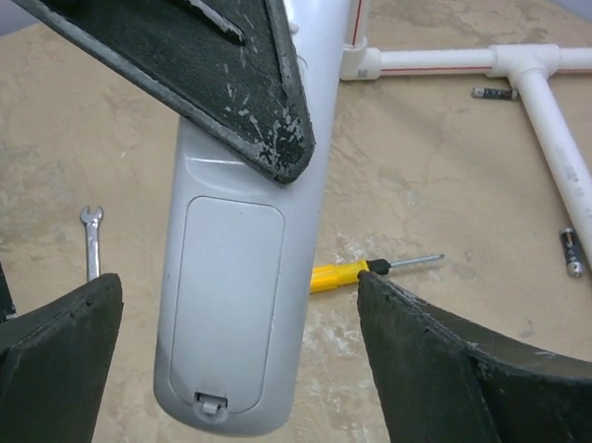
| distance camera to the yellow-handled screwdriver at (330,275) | 348 mm |
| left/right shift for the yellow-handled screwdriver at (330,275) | Right 70 mm |
